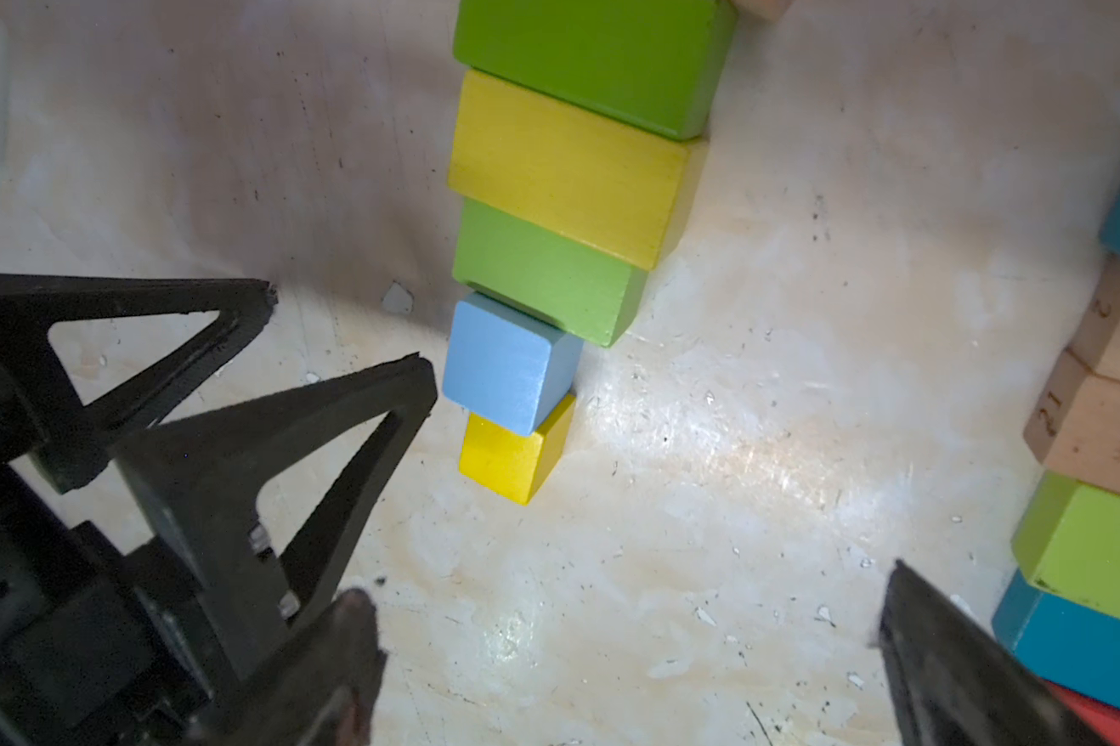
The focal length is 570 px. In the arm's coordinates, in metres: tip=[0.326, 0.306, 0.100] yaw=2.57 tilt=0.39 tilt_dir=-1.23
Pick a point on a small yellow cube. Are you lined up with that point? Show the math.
Small yellow cube: pixel (511, 451)
Spot straight below the gripper: (721, 401)
Offset right in the image: about -0.058 m
Offset up in the image: about -0.013 m
Image right, in the arm's axes = (cos(yaw), sin(yaw)) = (cos(2.57), sin(2.57)) = (-0.841, 0.541)
Image up, in the arm's axes = (-sin(yaw), cos(yaw)) = (-0.541, -0.841)
Move = offset right * image right + offset up * image up = -0.058 * (-0.841, 0.541) + (-0.013) * (-0.541, -0.841) = (0.056, -0.020) m
Goal = tip + move = (0.326, 0.306) + (0.056, -0.020) = (0.382, 0.286) m
Distance to move = sqrt(0.056^2 + (-0.020)^2) = 0.059 m
Lined up (within 0.02 m)? 0.059 >= 0.02, so no
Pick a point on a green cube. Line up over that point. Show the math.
Green cube: pixel (540, 266)
Spot straight below the gripper: (721, 401)
Offset right in the image: about -0.045 m
Offset up in the image: about 0.041 m
Image right, in the arm's axes = (cos(yaw), sin(yaw)) = (cos(2.57), sin(2.57)) = (-0.841, 0.541)
Image up, in the arm's axes = (-sin(yaw), cos(yaw)) = (-0.541, -0.841)
Move = offset right * image right + offset up * image up = -0.045 * (-0.841, 0.541) + 0.041 * (-0.541, -0.841) = (0.016, -0.059) m
Goal = tip + move = (0.326, 0.306) + (0.016, -0.059) = (0.342, 0.247) m
Distance to move = sqrt(0.016^2 + (-0.059)^2) = 0.061 m
Already lined up (within 0.02 m)? 0.061 >= 0.02, so no
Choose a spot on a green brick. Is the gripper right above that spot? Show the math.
Green brick: pixel (586, 29)
Spot straight below the gripper: (721, 401)
Offset right in the image: about -0.030 m
Offset up in the image: about 0.095 m
Image right, in the arm's axes = (cos(yaw), sin(yaw)) = (cos(2.57), sin(2.57)) = (-0.841, 0.541)
Image up, in the arm's axes = (-sin(yaw), cos(yaw)) = (-0.541, -0.841)
Move = offset right * image right + offset up * image up = -0.030 * (-0.841, 0.541) + 0.095 * (-0.541, -0.841) = (-0.026, -0.096) m
Goal = tip + move = (0.326, 0.306) + (-0.026, -0.096) = (0.300, 0.210) m
Distance to move = sqrt((-0.026)^2 + (-0.096)^2) = 0.099 m
Lined up (within 0.02 m)? 0.099 >= 0.02, so no
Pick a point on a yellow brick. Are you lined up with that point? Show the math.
Yellow brick: pixel (569, 171)
Spot straight below the gripper: (721, 401)
Offset right in the image: about -0.034 m
Offset up in the image: about 0.065 m
Image right, in the arm's axes = (cos(yaw), sin(yaw)) = (cos(2.57), sin(2.57)) = (-0.841, 0.541)
Image up, in the arm's axes = (-sin(yaw), cos(yaw)) = (-0.541, -0.841)
Move = offset right * image right + offset up * image up = -0.034 * (-0.841, 0.541) + 0.065 * (-0.541, -0.841) = (-0.007, -0.073) m
Goal = tip + move = (0.326, 0.306) + (-0.007, -0.073) = (0.319, 0.233) m
Distance to move = sqrt((-0.007)^2 + (-0.073)^2) = 0.073 m
Lined up (within 0.02 m)? 0.073 >= 0.02, so no
